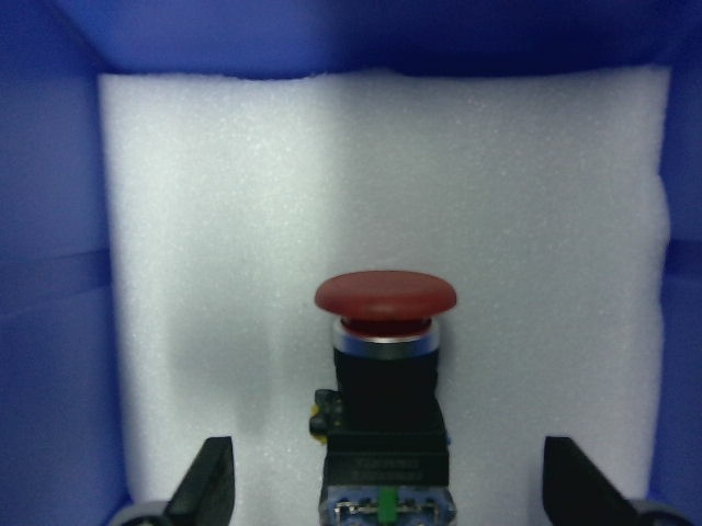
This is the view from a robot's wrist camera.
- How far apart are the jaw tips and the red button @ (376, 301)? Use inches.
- 2.3 in
